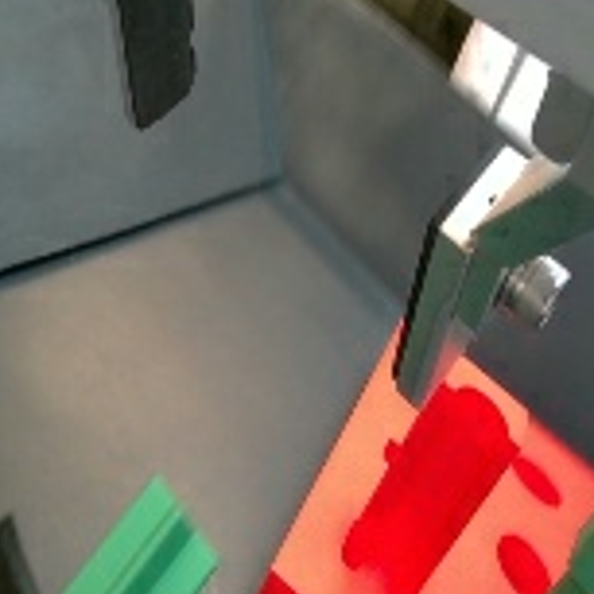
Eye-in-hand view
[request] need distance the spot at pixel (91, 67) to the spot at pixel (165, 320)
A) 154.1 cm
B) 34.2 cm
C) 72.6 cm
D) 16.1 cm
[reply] D
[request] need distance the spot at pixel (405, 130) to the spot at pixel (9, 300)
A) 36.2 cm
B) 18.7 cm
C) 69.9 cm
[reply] A
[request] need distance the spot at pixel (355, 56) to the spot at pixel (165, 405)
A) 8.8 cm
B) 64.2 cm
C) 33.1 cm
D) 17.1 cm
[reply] C
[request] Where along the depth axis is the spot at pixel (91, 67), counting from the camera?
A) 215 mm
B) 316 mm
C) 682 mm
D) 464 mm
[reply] D
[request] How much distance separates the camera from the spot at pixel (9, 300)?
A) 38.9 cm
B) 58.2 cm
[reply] A
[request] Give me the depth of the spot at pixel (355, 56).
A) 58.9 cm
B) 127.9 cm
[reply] A
